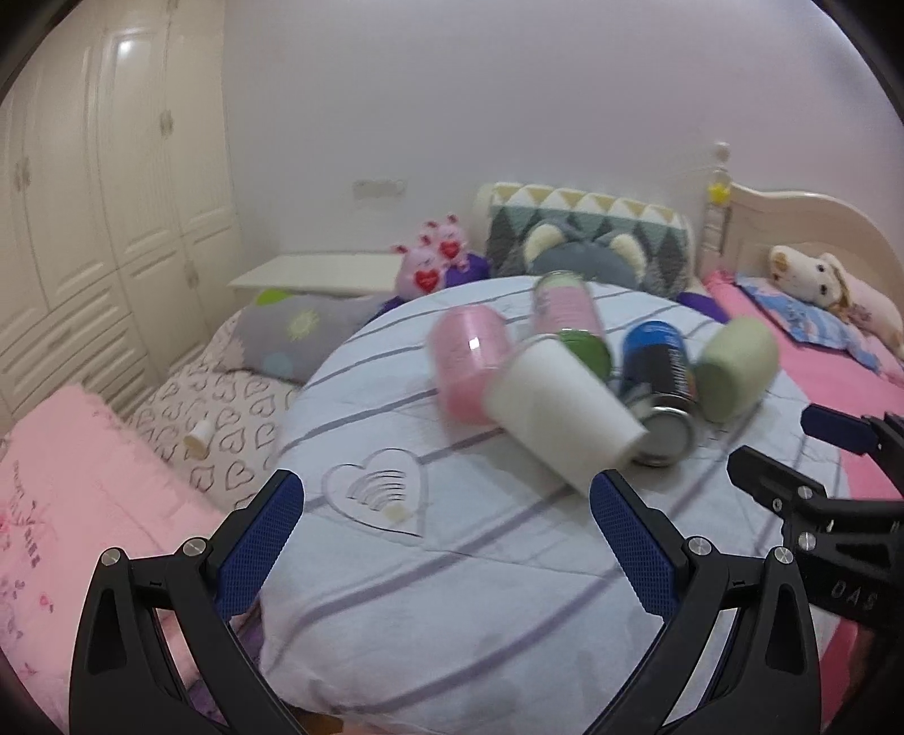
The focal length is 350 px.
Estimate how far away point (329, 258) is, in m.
1.443
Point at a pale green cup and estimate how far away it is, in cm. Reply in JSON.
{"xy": [735, 368], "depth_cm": 20.1}
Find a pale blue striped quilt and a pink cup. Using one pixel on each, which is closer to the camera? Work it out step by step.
Pale blue striped quilt: at (452, 594), depth ≈ 14.6 cm
Pink cup: at (466, 362), depth ≈ 22.4 cm
Compare the depths: 14.6 < 22.4
Closer: pale blue striped quilt
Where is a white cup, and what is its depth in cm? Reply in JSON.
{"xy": [563, 413], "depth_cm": 18.2}
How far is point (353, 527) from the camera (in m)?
0.177
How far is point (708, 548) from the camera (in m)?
0.058
